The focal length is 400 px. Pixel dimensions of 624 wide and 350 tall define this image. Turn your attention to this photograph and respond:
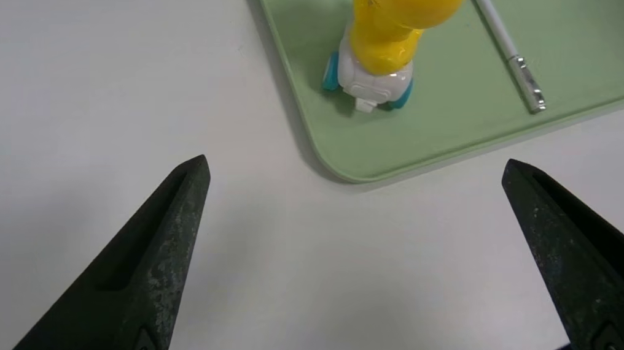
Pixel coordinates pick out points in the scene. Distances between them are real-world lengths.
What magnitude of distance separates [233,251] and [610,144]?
0.30 metres

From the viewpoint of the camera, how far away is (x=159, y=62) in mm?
258

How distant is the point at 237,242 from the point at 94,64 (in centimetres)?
14.3

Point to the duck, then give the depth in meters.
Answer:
[400, 14], 0.194 meters

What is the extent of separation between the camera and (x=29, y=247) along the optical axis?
21.6 centimetres

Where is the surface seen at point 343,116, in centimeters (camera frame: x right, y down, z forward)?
(2.2, -3.9, 26.8)

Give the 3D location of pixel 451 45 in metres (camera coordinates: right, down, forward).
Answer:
(0.107, -0.099, 0.300)

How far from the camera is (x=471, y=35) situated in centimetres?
30.6

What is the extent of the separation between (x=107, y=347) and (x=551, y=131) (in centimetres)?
32.4

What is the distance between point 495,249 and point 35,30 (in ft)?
1.07

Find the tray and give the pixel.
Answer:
(454, 136)

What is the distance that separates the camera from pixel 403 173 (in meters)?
0.27

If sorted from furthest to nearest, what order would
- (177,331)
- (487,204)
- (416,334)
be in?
(487,204) > (416,334) > (177,331)

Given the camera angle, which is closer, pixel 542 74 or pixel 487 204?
pixel 487 204

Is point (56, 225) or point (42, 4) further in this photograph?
point (42, 4)

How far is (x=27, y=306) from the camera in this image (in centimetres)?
20.9

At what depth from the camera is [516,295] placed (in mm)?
256

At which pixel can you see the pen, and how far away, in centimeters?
(512,57), 29.8 centimeters

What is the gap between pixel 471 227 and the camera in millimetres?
263

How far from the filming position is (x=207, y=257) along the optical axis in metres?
0.23
